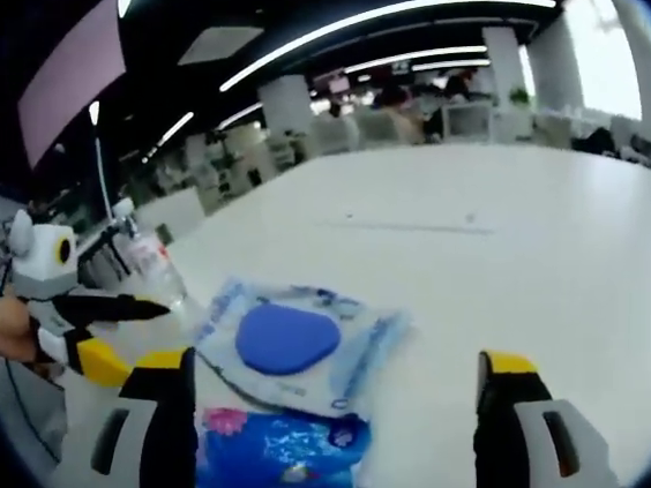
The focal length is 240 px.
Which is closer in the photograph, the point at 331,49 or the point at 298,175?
the point at 298,175

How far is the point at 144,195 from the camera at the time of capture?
4100mm

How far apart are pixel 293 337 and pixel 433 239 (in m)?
0.21

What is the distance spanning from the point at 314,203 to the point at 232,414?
44.7cm

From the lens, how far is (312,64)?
14.188ft

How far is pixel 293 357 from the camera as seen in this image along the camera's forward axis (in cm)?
18.2

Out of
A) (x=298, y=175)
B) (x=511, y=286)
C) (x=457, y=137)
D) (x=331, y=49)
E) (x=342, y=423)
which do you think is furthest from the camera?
(x=331, y=49)

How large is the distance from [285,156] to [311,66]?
2.44 metres

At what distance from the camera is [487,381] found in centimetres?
6.4

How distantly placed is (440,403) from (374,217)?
305 millimetres

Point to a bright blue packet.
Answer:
[281, 464]

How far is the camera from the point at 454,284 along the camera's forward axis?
8.51 inches

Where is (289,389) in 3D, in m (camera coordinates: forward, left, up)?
(0.156, 0.027, -0.107)

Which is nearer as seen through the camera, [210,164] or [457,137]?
[457,137]

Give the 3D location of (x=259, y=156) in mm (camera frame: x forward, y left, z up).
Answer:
(4384, 1282, 1687)

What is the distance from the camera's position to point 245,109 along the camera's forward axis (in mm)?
4652

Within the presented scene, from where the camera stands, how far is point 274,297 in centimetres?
26.5

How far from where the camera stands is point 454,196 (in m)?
0.38
